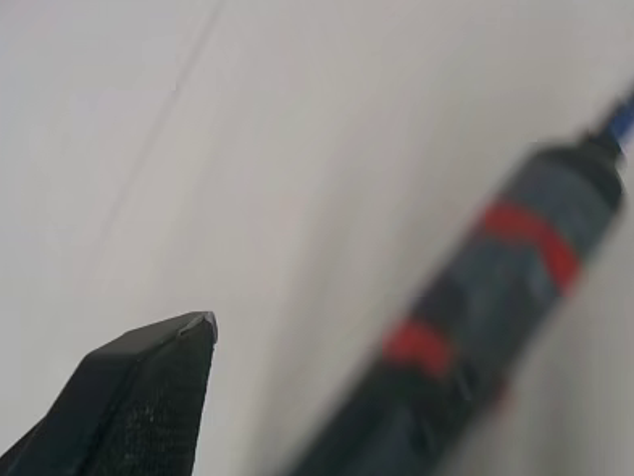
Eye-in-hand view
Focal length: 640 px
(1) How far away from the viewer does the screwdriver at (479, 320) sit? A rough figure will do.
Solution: 14 cm.
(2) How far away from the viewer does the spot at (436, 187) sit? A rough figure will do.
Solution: 23 cm.
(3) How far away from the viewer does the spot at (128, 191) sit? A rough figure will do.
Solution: 28 cm.
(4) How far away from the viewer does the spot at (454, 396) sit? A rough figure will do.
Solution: 13 cm.
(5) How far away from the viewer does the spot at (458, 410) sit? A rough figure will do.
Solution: 13 cm.
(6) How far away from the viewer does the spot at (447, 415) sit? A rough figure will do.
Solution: 13 cm.
